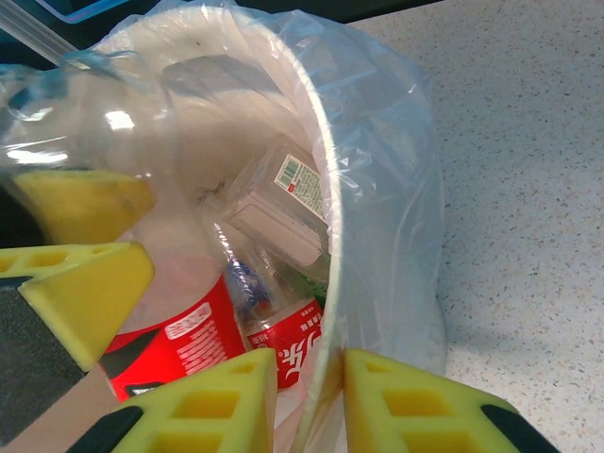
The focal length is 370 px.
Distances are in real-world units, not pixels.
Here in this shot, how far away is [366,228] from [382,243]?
0.01m

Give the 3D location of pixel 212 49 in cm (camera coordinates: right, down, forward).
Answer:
(-4.4, -8.7, 17.7)

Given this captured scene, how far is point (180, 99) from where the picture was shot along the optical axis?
0.734ft

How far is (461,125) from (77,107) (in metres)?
0.36

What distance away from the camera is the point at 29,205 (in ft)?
0.59

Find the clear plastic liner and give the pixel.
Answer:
(395, 189)

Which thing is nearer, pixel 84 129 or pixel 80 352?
pixel 80 352

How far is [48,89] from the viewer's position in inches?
8.69

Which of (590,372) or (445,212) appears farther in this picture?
(445,212)

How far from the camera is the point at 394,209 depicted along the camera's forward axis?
0.13m

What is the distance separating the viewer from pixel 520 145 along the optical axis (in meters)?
0.37

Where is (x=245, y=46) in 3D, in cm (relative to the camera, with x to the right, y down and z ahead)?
(-2.4, -7.8, 15.6)

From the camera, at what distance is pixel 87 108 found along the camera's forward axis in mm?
227

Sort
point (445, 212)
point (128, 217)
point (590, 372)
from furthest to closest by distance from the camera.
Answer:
1. point (445, 212)
2. point (590, 372)
3. point (128, 217)

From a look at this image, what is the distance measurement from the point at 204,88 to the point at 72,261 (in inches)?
5.43

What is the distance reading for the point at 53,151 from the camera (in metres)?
0.23

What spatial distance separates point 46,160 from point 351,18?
463mm

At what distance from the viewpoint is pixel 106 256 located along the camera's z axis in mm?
114
